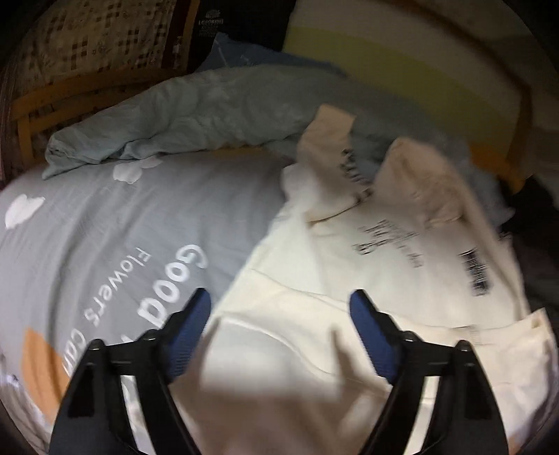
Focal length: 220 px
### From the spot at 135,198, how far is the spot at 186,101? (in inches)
Roughly 16.2 in

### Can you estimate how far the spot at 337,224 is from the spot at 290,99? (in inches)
Roughly 17.5 in

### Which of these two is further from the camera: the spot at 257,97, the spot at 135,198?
The spot at 257,97

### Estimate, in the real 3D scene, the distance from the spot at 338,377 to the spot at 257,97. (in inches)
Roughly 24.8 in

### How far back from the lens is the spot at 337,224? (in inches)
Roughly 10.4 in

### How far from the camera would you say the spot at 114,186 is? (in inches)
Roughly 10.3 in

